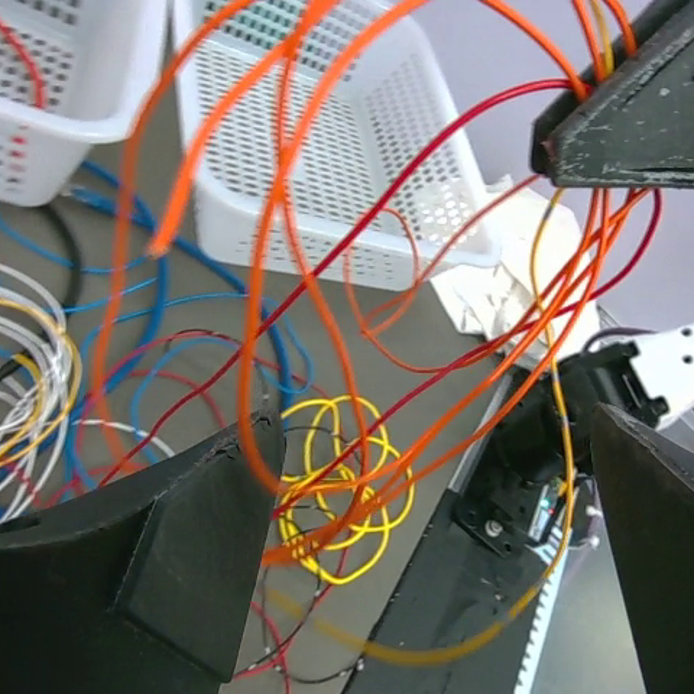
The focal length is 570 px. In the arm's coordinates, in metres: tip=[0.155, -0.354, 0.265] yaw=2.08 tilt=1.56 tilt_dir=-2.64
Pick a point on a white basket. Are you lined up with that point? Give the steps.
White basket: at (97, 49)
Going straight down, the gripper lands at: (188, 616)
Error right in the picture ≈ -0.183 m
Error up in the picture ≈ 0.360 m
Picture right, in the arm's axes = (cos(yaw), sin(yaw)) = (cos(2.08), sin(2.08)) = (-0.487, 0.873)
Picture up, in the arm's axes = (-sin(yaw), cos(yaw)) = (-0.873, -0.487)
Move = error right × picture right + error up × picture up = -0.183 × (-0.487, 0.873) + 0.360 × (-0.873, -0.487) = (-0.225, -0.335) m
Goal = tip + move = (0.155, -0.354) + (-0.225, -0.335) = (-0.070, -0.689) m
Distance to move = √((-0.225)² + (-0.335)²) = 0.404 m
Lined up (within 0.02 m)? 0.404 ≥ 0.02, so no
